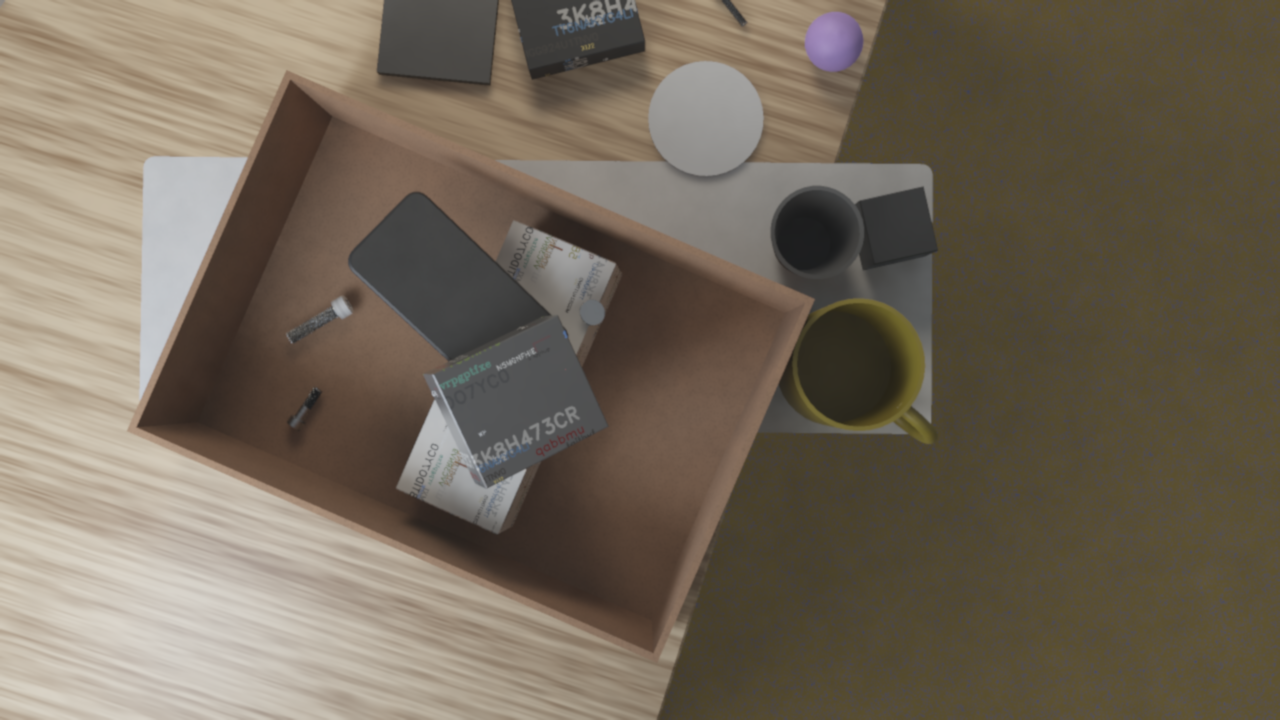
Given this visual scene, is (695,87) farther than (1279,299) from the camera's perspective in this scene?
No

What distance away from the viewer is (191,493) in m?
0.959

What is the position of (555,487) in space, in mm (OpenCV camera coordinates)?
(-63, 95, 957)

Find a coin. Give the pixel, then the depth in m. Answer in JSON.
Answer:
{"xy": [592, 312], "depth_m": 0.887}

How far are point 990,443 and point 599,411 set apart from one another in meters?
0.931

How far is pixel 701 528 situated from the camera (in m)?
0.880

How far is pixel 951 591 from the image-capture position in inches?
64.61

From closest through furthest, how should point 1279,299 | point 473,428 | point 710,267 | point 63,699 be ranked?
point 473,428, point 710,267, point 63,699, point 1279,299

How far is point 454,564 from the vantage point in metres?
0.845

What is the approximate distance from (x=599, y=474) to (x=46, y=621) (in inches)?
16.86

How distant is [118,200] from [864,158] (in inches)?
38.55

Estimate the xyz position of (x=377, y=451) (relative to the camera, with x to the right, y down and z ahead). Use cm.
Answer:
(-19.6, 6.8, 95.7)

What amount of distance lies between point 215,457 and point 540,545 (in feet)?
0.799

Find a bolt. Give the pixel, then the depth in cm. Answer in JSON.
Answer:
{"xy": [322, 318], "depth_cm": 94.7}

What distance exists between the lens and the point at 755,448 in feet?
5.395

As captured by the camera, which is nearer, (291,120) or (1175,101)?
(291,120)

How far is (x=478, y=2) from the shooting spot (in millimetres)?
957

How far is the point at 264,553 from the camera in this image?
3.145 ft

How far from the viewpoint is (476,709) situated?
0.957 metres
